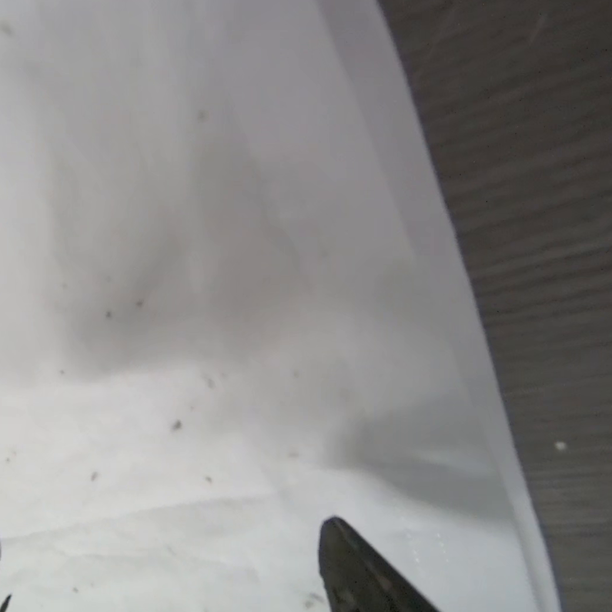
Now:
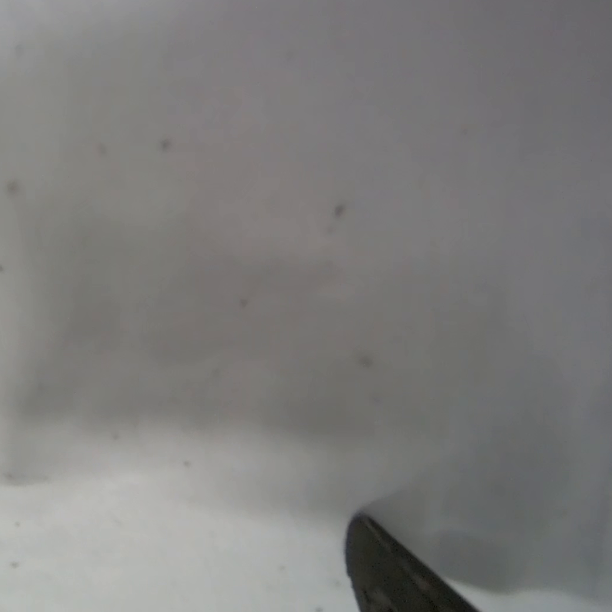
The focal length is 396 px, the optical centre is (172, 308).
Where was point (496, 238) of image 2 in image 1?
[210, 227]
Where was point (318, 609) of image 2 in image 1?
[192, 525]
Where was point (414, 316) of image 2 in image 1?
[181, 287]
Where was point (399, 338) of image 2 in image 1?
[177, 304]
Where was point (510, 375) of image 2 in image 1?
[252, 318]
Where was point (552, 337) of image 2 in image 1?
[267, 287]
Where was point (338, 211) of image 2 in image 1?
[116, 226]
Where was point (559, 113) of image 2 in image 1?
[217, 145]
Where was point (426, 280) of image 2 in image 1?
[180, 261]
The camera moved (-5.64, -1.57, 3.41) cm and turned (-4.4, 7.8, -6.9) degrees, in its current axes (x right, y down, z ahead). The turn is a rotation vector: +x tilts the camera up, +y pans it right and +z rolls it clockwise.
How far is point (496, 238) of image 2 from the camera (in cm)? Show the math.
In image 1: (210, 227)
Lens distortion: small
With the camera's turn undone = (210, 227) rotated by (4.4, -7.8, 6.9) degrees = (168, 197)
Parallax in x = 168 - 496 = -328 px
Pixels from centre = 168 - 172 = -4 px
Depth = (focal length × move right - pixels from centre × move ahead) / parallax = (396 × (-5.64) - (-4) × 3.41) / (-328) = (-2233.44 - (-13.64)) / (-328) = -2219.8 / (-328) = 6.8 cm
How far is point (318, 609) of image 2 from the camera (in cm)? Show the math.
In image 1: (192, 525)
Lens distortion: small, but non-square pixels can throw off triangulation
Depth by eye ≈ 10.1 cm
